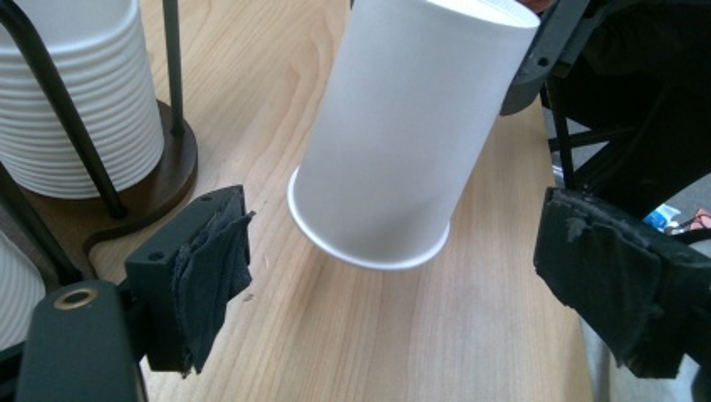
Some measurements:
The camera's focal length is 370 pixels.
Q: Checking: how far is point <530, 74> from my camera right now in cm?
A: 12.1 cm
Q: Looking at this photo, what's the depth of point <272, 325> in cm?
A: 18.6 cm
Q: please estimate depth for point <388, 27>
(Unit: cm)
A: 9.7 cm
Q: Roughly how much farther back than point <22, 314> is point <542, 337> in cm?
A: 8.8 cm
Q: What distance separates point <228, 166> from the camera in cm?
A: 23.6 cm
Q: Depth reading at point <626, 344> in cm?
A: 6.9 cm
